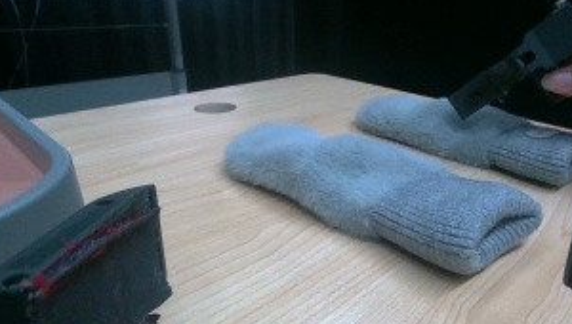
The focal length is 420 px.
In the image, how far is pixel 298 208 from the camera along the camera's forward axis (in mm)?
277

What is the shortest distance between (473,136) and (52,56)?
175.8 cm

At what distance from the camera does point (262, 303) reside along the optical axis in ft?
0.63

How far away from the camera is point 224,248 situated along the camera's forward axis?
0.23 metres

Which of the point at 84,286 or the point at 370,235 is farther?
the point at 370,235

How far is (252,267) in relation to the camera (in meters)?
0.22

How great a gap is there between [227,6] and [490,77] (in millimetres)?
1700

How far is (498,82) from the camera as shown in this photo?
0.31 metres

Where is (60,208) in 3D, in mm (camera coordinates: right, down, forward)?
(-56, 12, 108)

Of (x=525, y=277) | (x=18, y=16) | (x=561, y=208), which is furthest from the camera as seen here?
(x=18, y=16)

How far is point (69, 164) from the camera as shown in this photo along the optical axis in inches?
4.64

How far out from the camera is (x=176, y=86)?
1520 mm

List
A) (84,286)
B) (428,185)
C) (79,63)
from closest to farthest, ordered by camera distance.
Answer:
1. (84,286)
2. (428,185)
3. (79,63)

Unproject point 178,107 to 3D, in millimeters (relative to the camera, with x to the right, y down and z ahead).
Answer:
(-127, -64, 516)

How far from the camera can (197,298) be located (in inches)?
7.73

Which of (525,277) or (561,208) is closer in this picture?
(525,277)

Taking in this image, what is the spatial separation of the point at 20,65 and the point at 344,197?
5.830ft

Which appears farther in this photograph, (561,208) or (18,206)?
(561,208)

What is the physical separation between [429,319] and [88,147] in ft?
1.08

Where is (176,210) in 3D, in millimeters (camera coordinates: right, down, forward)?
(-71, 32, 278)

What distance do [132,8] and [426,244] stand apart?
1.86 m

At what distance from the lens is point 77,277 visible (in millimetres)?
63

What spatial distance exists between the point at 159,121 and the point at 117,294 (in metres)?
0.41
